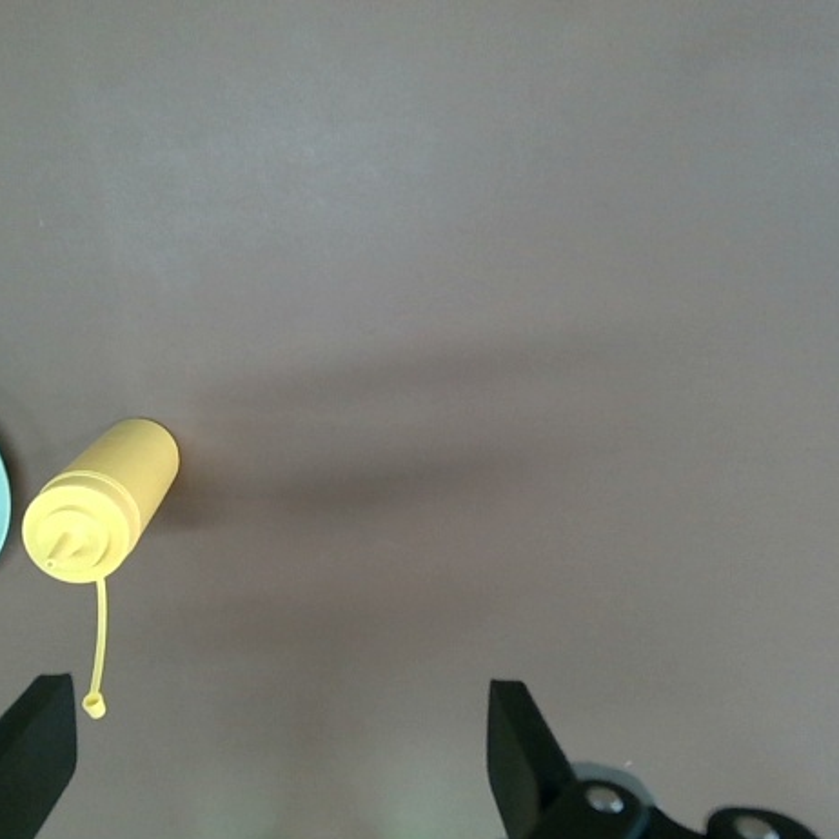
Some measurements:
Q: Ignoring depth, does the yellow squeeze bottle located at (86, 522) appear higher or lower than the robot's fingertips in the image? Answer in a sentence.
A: The yellow squeeze bottle located at (86, 522) is higher in the image.
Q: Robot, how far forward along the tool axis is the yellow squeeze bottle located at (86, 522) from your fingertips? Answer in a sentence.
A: The forward distance from the fingertips along the gripper's axis to the yellow squeeze bottle located at (86, 522) is 235 mm.
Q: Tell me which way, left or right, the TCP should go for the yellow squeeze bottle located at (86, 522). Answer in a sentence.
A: Horizontally, the yellow squeeze bottle located at (86, 522) is offset from the gripper to the left.
